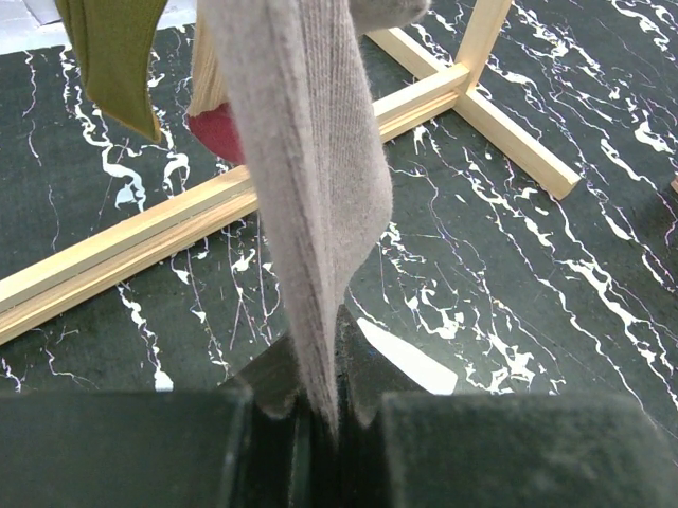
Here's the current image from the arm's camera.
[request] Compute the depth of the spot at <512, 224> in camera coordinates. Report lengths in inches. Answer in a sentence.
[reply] From where the picture was taken, the spot at <512, 224> is about 14.6 inches away.
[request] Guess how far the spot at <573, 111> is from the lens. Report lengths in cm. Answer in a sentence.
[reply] The distance from the camera to the spot at <573, 111> is 45.1 centimeters.
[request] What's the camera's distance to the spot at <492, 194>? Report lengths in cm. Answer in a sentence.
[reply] The spot at <492, 194> appears at a camera distance of 38.6 centimeters.
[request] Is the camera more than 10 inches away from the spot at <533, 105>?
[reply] yes
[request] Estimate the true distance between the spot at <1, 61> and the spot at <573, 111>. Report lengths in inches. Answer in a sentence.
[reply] The real-world distance between the spot at <1, 61> and the spot at <573, 111> is approximately 21.3 inches.
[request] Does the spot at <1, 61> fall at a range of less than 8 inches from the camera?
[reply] no
